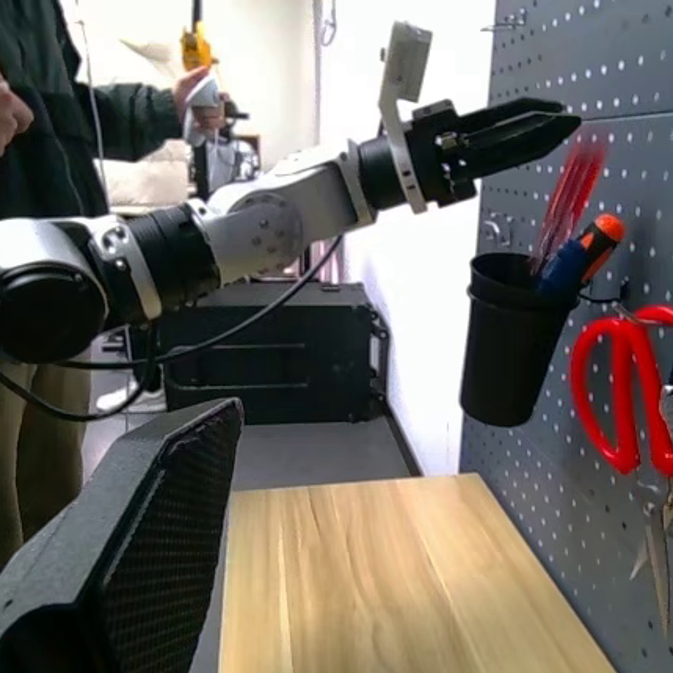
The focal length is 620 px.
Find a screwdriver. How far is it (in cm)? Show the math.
Pixel: (581, 258)
Opposite edges: (549, 297), (613, 215)
Apparent size = √((613 - 549)² + (297 - 215)²) = 104 px
Physical size ≈ 6.8 cm
Depth = focal length · physical size / apparent size = 620 · 6.8 / 104 = 40.5 cm
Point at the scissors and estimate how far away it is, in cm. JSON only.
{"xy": [626, 330], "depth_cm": 31.5}
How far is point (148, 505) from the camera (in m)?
0.067
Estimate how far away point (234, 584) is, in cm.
53.6
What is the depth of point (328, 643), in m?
0.470
